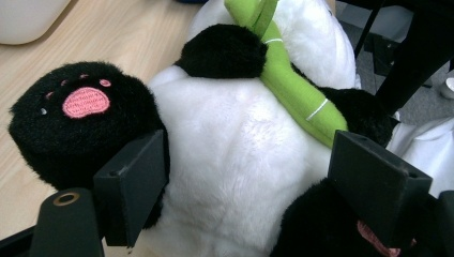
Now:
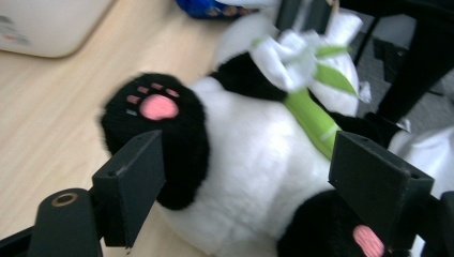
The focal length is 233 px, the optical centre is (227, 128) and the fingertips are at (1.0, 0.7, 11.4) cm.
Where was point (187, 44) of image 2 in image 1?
[172, 29]
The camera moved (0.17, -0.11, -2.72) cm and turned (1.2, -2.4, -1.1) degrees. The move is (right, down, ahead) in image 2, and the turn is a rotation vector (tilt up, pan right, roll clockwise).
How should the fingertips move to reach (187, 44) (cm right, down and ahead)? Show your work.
In image 1: (172, 29)
Lens distortion: small
Corrected for the turn = (172, 29) rotated by (-1.2, 2.4, 1.1) degrees = (184, 35)
Disparity in y = 35 − 44 = -9 px, too small to triangulate
Depth by eye ≈ 30.8 cm
Right of the camera = (x − centre x) × depth ÷ focal length = (187 − 227) × 30.8 ÷ 233 = -5.3 cm
Down from the camera = (y − centre y) × depth ÷ focal length = (44 − 128) × 30.8 ÷ 233 = -11.1 cm
Offset = (right, down, depth) − fingertips = (-5.3, -11.1, 30.8) − (1.0, 0.7, 11.4) = (-6.3, -11.8, 19.4) cm
Between the fingers? no
